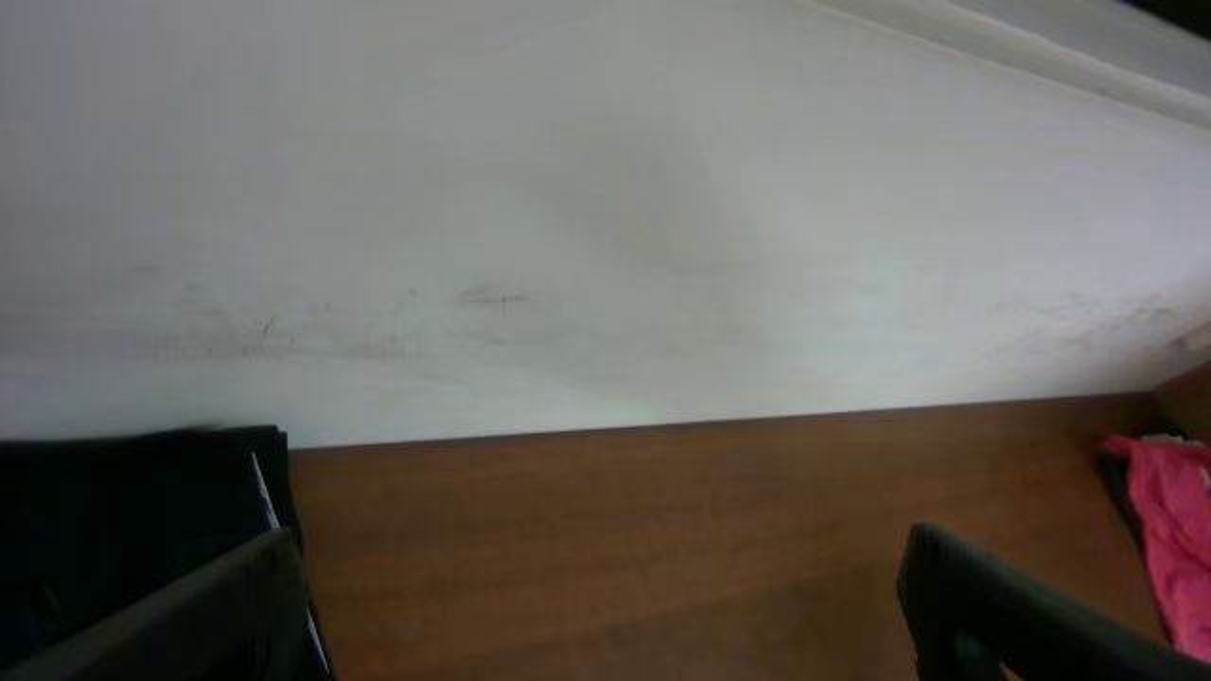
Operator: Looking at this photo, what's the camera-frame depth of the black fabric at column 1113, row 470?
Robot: Maybe 755 mm.
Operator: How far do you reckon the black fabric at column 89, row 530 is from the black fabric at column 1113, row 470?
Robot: 1004 mm
